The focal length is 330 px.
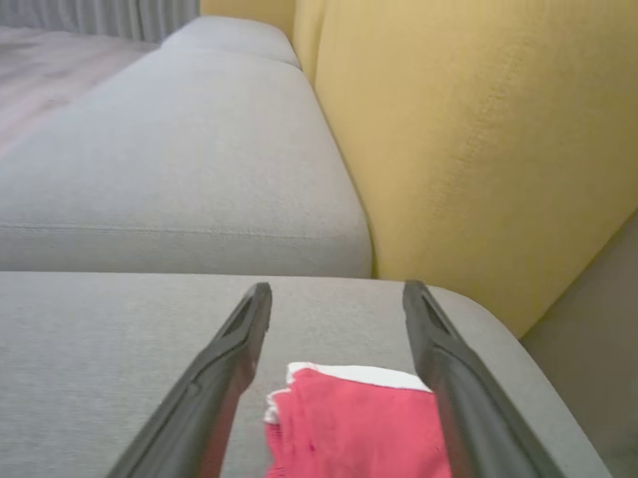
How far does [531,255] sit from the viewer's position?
422mm

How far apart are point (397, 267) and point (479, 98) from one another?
0.23 metres

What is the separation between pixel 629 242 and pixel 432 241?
278mm

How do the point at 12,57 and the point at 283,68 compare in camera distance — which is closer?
the point at 283,68

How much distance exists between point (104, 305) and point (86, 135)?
0.38 meters

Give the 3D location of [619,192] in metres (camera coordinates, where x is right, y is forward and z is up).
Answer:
(0.364, 0.377, 0.057)

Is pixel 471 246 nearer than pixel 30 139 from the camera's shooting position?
Yes

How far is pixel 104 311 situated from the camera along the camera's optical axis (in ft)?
0.84

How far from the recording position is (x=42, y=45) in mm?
2370

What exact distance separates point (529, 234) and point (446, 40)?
9.86 inches

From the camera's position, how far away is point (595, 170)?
35.2cm

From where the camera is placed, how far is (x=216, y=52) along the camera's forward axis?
114.5cm

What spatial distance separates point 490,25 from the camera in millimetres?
325

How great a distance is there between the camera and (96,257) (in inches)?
15.70

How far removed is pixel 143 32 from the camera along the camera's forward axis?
292.4cm

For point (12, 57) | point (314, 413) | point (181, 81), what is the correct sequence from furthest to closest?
point (12, 57), point (181, 81), point (314, 413)

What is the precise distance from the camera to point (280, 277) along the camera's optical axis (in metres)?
0.34

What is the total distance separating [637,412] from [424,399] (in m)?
0.50

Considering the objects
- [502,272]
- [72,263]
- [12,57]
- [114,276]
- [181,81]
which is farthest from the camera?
[12,57]

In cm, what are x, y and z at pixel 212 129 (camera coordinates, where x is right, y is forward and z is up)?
(-18.7, 60.0, 19.3)

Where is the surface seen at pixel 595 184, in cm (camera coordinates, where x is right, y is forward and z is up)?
(31.9, 36.3, 6.4)

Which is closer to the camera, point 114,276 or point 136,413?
point 136,413

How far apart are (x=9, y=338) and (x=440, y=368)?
28.5cm
